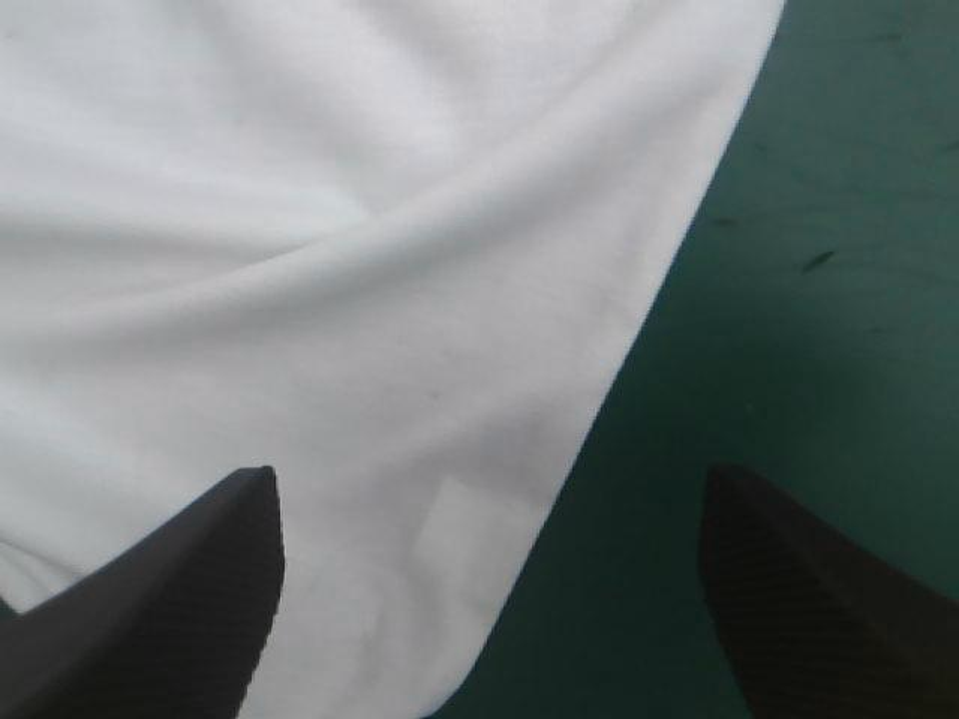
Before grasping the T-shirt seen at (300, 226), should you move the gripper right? No.
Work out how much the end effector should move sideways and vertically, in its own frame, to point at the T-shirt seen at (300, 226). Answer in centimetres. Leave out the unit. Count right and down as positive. [-4, -4]
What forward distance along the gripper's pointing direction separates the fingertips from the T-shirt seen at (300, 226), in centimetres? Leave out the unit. 5
